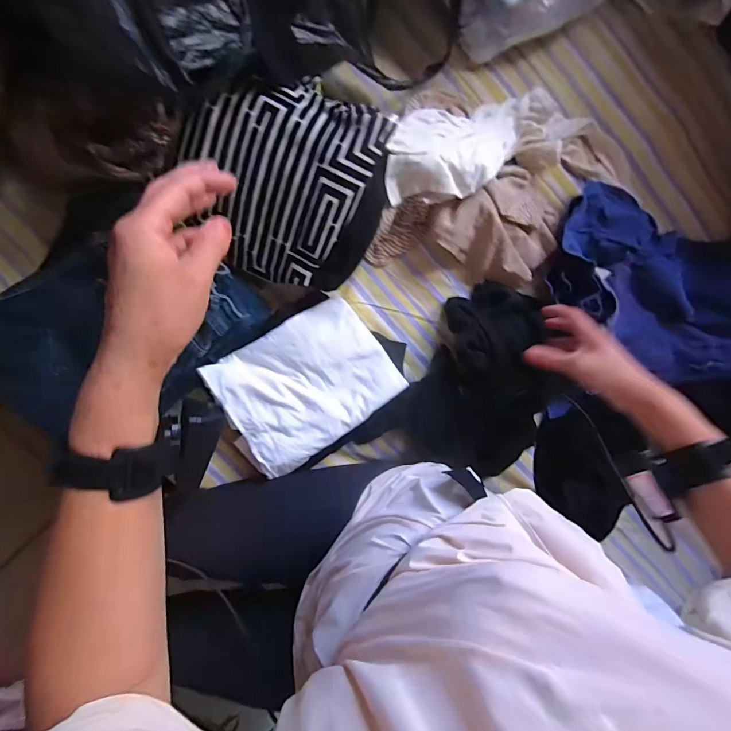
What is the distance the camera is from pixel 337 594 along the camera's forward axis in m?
0.43

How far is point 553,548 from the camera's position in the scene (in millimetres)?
378

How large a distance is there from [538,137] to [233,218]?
0.44 m

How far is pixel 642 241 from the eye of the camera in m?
0.59

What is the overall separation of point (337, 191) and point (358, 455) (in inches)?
15.43

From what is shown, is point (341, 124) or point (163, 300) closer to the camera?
point (163, 300)

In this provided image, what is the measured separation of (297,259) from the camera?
1.707ft

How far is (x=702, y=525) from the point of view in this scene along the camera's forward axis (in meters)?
0.38

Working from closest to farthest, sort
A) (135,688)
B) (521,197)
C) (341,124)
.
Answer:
(135,688) < (341,124) < (521,197)

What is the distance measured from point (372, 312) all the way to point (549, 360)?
0.26 meters

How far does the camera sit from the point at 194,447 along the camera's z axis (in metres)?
0.29

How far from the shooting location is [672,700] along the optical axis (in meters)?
0.18

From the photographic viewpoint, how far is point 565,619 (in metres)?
0.24

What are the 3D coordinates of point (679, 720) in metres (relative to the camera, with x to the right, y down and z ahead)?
(0.140, 0.158, 0.176)

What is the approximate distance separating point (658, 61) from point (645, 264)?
301mm

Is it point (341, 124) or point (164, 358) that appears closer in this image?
point (164, 358)

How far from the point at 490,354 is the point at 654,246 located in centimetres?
30.7

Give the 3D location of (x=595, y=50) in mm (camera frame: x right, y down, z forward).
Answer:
(345, -472, 590)

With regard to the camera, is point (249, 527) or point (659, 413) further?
point (249, 527)

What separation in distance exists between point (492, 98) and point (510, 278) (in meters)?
0.26

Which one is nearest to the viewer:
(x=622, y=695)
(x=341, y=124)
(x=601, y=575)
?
(x=622, y=695)

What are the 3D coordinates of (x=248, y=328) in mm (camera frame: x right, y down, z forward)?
(-163, -51, 546)

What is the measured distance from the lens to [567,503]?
0.63 metres
